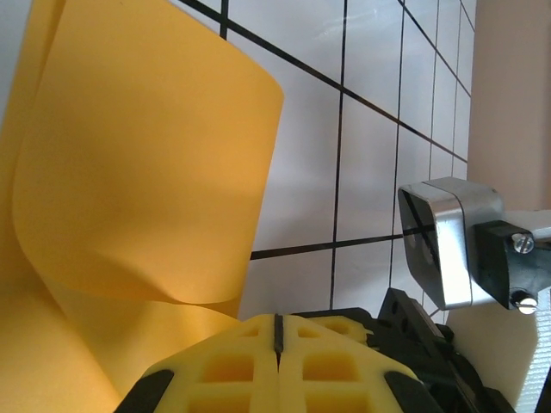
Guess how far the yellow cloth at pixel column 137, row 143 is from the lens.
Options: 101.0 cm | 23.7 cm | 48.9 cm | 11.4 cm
11.4 cm
